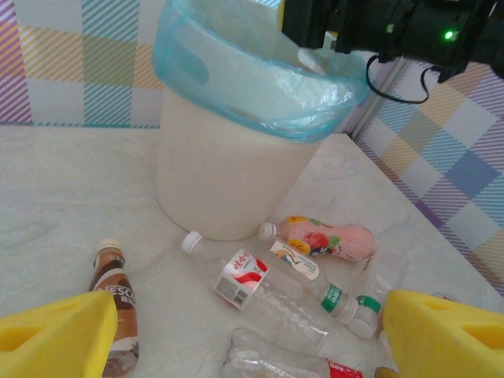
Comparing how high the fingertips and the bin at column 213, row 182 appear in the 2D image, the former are lower.
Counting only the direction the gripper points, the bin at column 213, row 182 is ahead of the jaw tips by 30 cm.
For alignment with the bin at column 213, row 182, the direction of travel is left.
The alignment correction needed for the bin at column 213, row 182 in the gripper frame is 5 cm left and 10 cm down.
